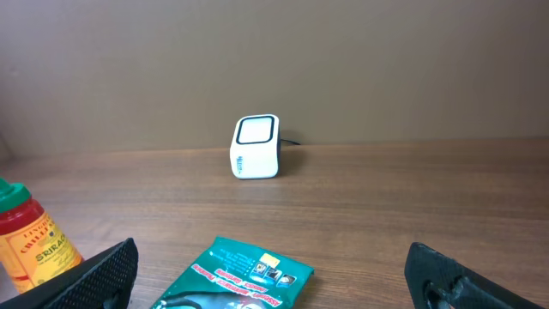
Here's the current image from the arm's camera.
Suppose an object were set at the exact midpoint of the bottle located at 39,253 and the green pouch. Would it show up right of the bottle located at 39,253 in the image?
yes
After rotating the image a quarter turn to the left, would the green pouch sit above or below the bottle located at 39,253?
above
